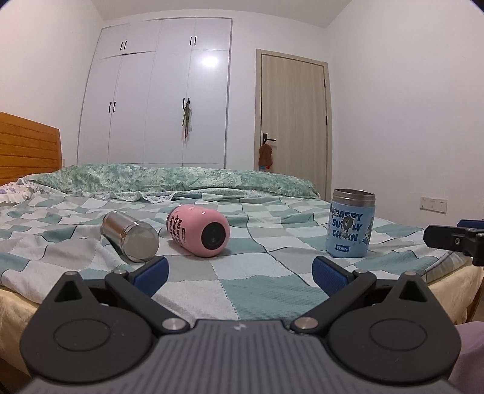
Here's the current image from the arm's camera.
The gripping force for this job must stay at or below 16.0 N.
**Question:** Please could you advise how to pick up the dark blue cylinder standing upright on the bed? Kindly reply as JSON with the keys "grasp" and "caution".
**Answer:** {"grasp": "close the fingers around opposite sides of its upright body", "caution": "approach slowly, as it could tip over on the soft bedding"}

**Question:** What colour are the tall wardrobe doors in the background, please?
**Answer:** The tall wardrobe doors are white.

**Question:** Measure how far the checked bedspread at x=266, y=291 and the item at x=198, y=230 are from each other. Give it in cm.
**Answer:** It comes to 15.2 cm.

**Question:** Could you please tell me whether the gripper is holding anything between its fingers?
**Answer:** No, there is nothing between the gripper's fingers.

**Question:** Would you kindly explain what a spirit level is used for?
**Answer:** A spirit level is used to check whether a surface is perfectly horizontal or vertical.

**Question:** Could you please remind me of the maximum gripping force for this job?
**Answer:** 16.0 N

**Question:** the item at x=198, y=230 how wide
Give it in cm.
**Answer:** About 7.8 cm across.

